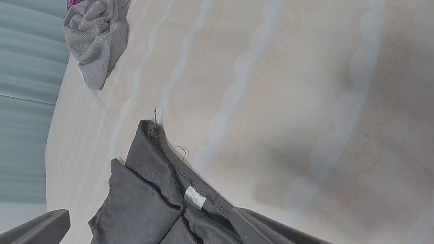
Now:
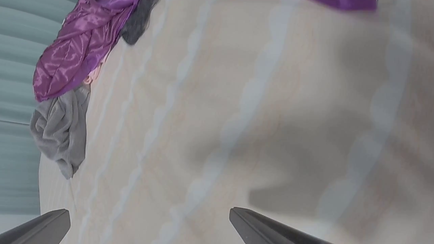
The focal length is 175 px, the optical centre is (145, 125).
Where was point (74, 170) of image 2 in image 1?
[108, 72]
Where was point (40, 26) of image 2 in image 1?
[55, 0]
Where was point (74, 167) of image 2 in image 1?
[111, 64]
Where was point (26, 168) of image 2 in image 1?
[32, 150]
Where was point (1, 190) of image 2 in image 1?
[4, 175]
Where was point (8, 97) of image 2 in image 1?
[18, 71]
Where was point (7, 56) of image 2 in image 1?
[21, 28]
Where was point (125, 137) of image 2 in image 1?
out of view
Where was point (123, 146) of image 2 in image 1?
out of view
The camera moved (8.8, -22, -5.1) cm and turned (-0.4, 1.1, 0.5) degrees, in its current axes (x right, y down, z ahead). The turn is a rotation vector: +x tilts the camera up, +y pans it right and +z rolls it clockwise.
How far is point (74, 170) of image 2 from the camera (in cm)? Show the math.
Same point in image 1: (108, 72)
Lens distortion: too large to triangulate
Depth ~ 39.3 cm
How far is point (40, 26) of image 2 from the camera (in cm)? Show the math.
Same point in image 1: (55, 0)
Lens distortion: too large to triangulate
Depth ~ 115.0 cm
